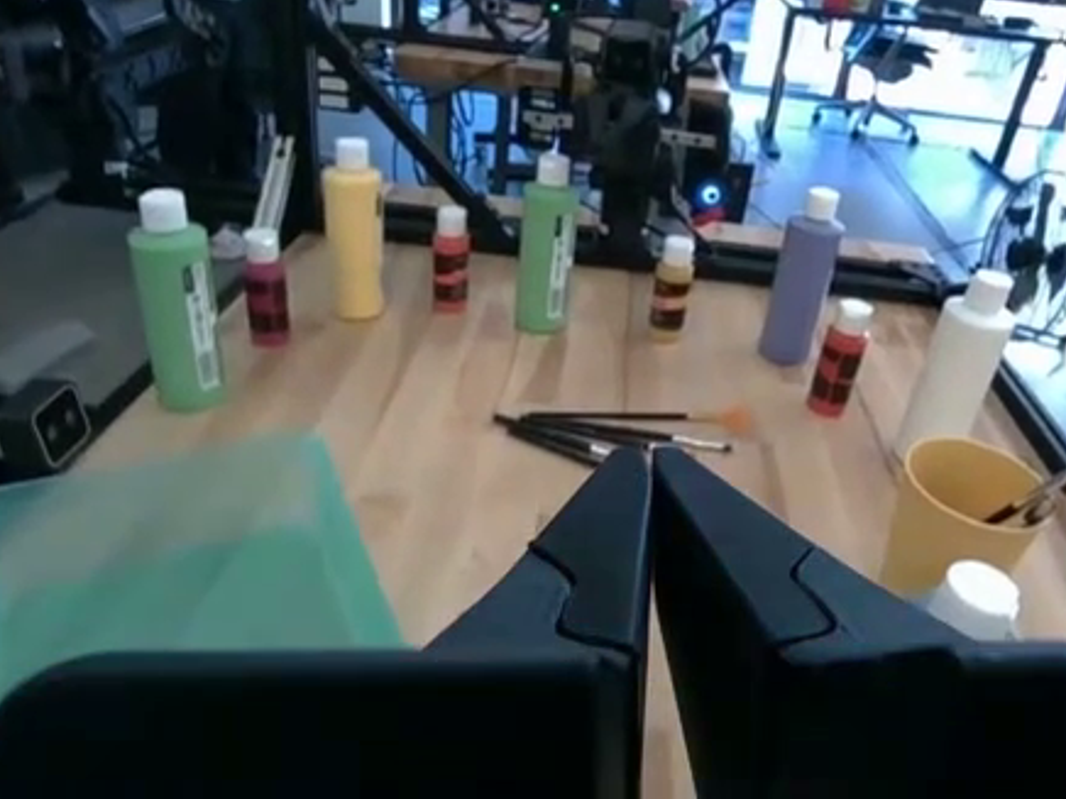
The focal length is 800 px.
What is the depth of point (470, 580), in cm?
48.4
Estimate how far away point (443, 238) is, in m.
0.73
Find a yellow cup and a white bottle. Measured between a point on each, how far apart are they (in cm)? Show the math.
Yellow cup: pixel (962, 480), depth ≈ 47.8 cm
White bottle: pixel (971, 335), depth ≈ 56.0 cm
Offset in the image plane ≈ 10.0 cm
Depth offset = 56.0 - 47.8 = 8.2 cm
Total distance = sqrt(offset in the image plane^2 + depth offset^2) = sqrt(10.0^2 + 8.2^2) = 12.9 cm
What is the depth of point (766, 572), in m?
0.07
